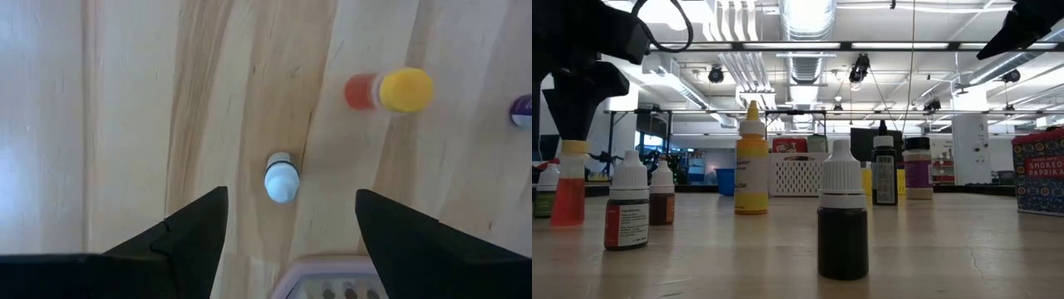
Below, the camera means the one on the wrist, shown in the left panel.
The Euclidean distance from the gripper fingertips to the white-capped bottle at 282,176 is 2cm.
